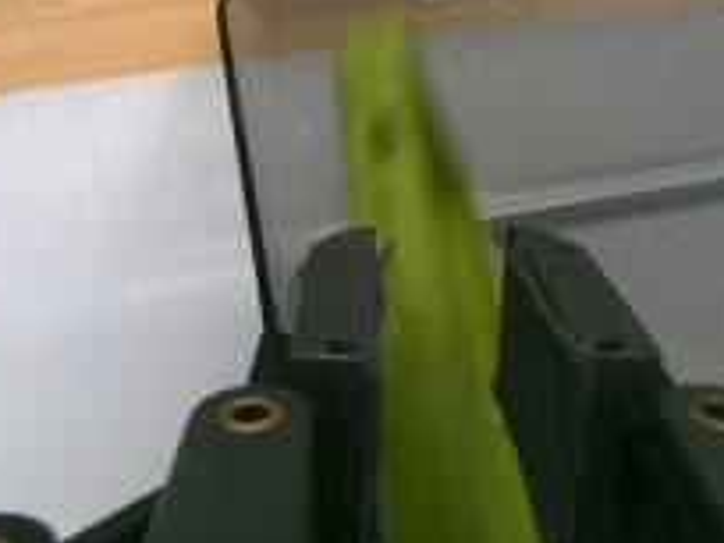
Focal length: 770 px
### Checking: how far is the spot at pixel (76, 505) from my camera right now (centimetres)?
18.6 centimetres

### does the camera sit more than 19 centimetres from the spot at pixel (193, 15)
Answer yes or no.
yes

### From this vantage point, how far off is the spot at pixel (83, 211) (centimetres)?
23.9 centimetres

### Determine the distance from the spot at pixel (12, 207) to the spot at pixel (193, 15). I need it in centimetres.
12.7 centimetres

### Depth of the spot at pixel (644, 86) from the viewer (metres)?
0.263 metres

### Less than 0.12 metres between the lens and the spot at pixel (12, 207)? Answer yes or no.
no

